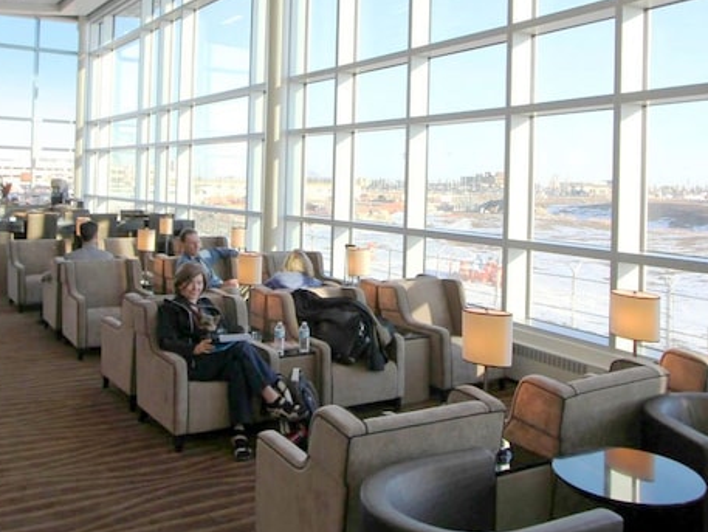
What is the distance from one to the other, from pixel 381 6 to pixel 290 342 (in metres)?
4.61

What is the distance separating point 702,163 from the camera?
214 inches

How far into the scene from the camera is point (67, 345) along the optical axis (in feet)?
23.4

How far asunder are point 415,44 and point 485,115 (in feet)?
4.50

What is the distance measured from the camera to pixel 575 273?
249 inches

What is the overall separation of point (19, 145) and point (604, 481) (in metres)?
18.0

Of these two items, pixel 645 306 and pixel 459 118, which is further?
pixel 459 118

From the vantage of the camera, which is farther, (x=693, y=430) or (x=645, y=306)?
(x=645, y=306)

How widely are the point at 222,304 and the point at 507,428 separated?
2782 millimetres

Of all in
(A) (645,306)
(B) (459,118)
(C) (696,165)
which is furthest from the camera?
(B) (459,118)

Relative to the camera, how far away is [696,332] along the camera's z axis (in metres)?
5.53

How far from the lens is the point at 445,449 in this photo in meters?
2.82

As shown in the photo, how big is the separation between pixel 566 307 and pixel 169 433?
3.50 m

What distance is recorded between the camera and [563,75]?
20.7ft

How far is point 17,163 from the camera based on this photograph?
1778cm

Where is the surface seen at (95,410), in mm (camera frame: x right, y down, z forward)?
(-1848, 1014, 5232)

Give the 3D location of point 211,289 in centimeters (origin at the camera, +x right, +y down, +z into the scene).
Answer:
(-122, 19, 623)

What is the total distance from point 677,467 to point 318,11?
7.76m

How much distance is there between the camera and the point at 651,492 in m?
2.73

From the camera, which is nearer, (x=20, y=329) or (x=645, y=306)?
(x=645, y=306)

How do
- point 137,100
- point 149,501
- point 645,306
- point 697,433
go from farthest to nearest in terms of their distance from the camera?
1. point 137,100
2. point 645,306
3. point 149,501
4. point 697,433

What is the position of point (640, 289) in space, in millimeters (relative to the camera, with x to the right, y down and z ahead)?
(2169, 159, 5794)

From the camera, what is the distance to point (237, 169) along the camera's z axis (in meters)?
11.4
